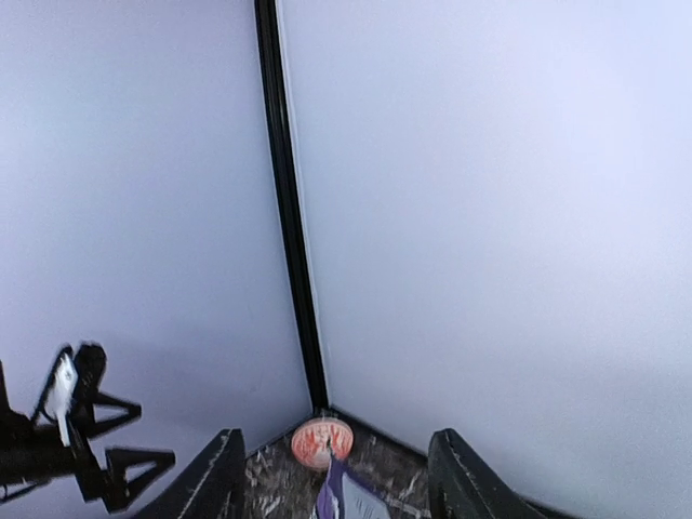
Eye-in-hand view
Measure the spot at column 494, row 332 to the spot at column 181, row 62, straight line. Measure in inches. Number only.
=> 25.3
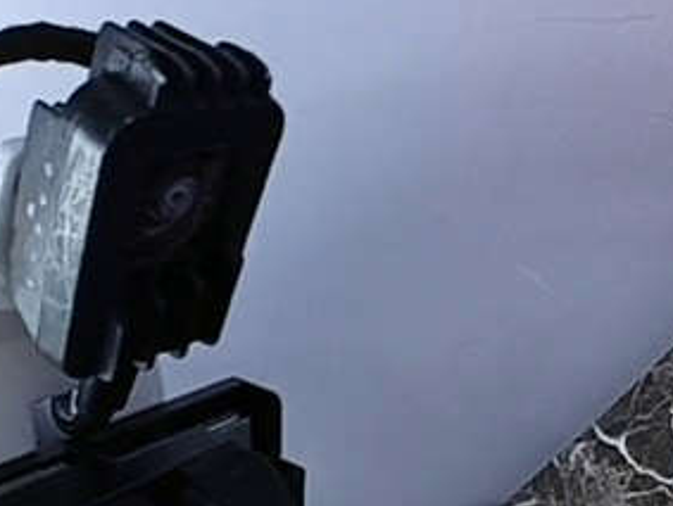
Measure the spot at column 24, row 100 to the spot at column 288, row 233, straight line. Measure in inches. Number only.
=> 8.2
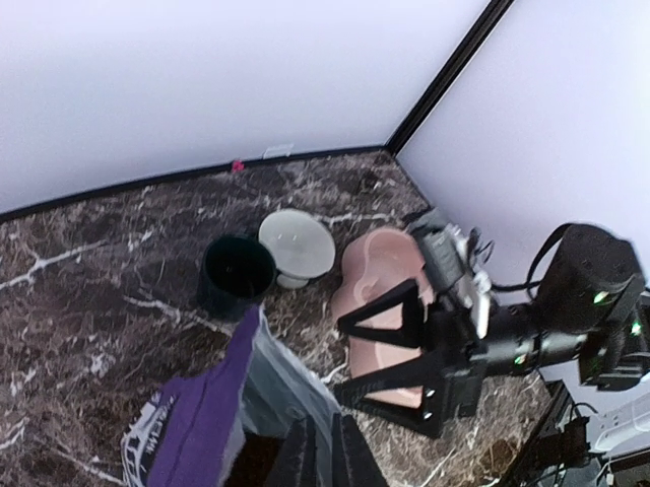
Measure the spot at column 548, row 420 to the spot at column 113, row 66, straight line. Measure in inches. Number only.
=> 37.7
